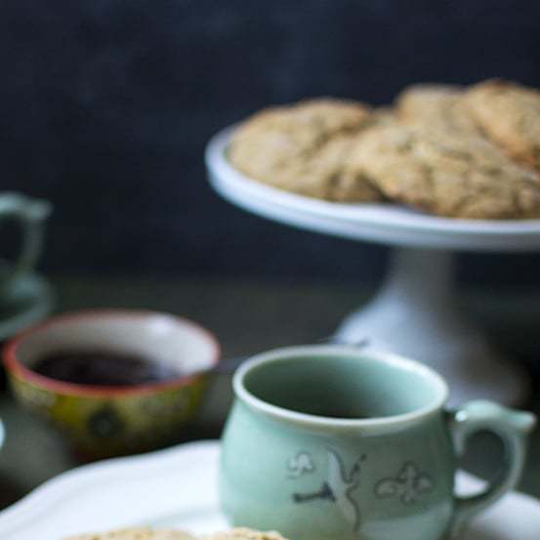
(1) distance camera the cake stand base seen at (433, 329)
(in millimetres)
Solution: 803 millimetres from the camera.
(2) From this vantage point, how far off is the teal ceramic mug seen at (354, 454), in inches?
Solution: Roughly 22.5 inches.
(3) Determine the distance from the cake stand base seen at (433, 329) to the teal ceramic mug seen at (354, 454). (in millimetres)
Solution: The distance is about 243 millimetres.
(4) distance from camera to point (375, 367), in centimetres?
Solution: It's about 62.2 centimetres away.
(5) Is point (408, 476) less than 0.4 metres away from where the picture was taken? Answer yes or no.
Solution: No.
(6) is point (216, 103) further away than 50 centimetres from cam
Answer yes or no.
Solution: Yes.
